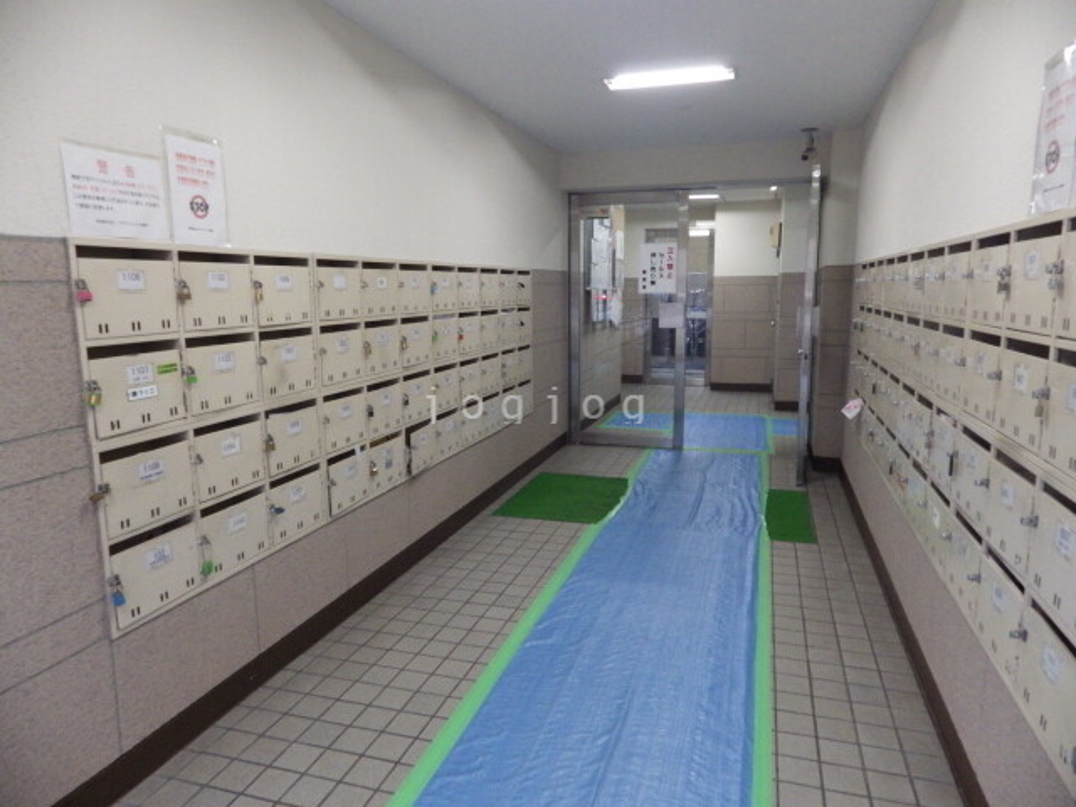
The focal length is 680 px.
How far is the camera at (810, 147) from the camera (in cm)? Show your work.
Endpoints: (809, 127), (809, 162)
Actual size ~ 23.6 cm
Size in pixels = 162 - 127 = 35 px
Distance from the camera = focal length * actual size / size in pixels = 680 * 23.6 / 35 = 458.5 cm
